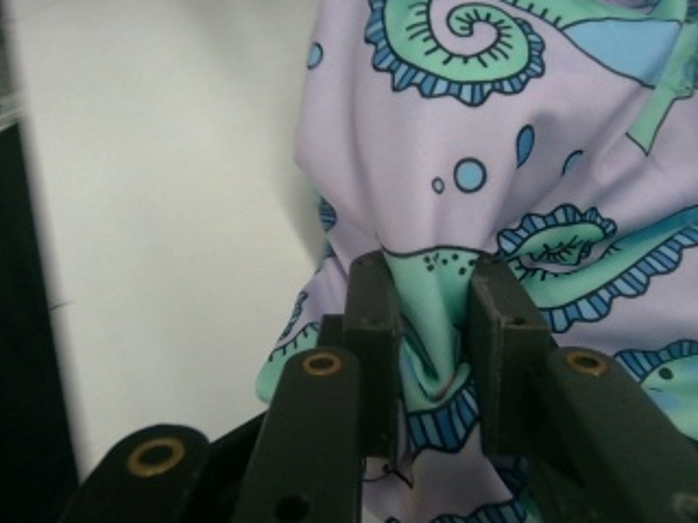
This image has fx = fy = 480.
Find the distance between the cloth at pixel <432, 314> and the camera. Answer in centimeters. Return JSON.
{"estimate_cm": 8.7}
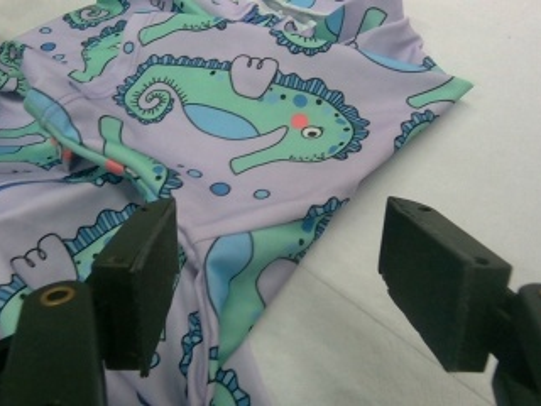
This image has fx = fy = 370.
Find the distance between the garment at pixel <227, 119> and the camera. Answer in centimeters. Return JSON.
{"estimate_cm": 17.1}
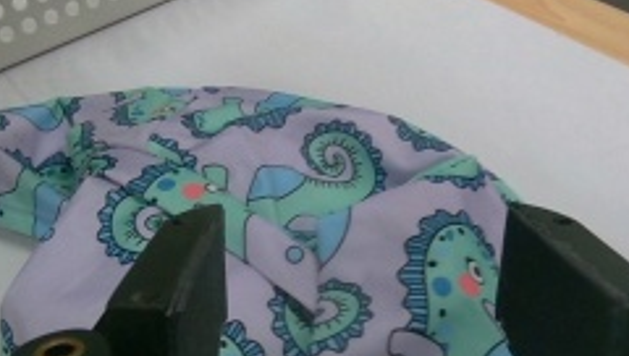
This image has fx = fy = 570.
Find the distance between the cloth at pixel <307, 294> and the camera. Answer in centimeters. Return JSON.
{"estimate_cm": 18.6}
